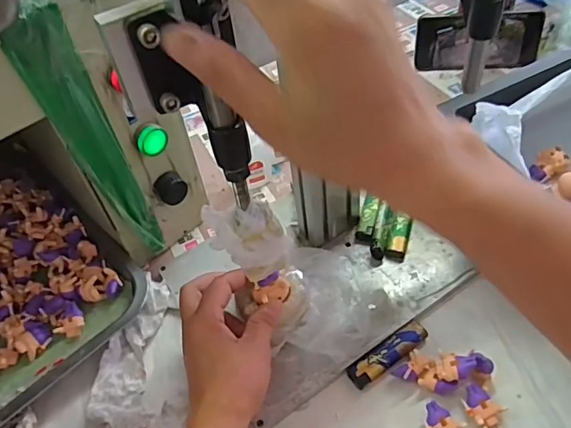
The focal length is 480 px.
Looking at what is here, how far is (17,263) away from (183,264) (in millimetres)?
168

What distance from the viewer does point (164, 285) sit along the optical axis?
1.625 ft

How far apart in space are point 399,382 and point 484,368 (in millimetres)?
70

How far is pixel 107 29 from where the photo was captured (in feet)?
0.80

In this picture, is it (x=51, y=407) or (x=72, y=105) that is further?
(x=51, y=407)

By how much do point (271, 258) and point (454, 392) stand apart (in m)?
0.20

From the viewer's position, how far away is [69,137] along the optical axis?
0.38 m

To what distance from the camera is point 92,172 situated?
403 millimetres

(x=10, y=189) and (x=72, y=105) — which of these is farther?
(x=10, y=189)

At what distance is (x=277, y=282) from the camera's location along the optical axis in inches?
16.12

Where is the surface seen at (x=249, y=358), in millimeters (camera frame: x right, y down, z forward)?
(-26, 106, 357)

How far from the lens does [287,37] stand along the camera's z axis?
18.7 centimetres

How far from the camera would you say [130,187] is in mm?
450

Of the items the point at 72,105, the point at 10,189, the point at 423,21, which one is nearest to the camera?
the point at 72,105

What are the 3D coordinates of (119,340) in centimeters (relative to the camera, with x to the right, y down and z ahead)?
(-15.9, 12.1, 46.5)

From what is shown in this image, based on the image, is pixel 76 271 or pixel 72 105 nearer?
pixel 72 105

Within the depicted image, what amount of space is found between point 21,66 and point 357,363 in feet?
1.14

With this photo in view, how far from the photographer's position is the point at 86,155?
39.6 centimetres

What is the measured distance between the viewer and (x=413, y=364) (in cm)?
41.0

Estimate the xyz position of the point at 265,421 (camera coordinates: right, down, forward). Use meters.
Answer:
(-0.016, 0.170, 0.400)

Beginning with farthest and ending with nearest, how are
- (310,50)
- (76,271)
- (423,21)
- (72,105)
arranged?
(423,21), (76,271), (72,105), (310,50)

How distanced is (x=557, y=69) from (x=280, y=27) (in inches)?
17.72

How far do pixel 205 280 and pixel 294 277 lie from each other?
0.257 ft
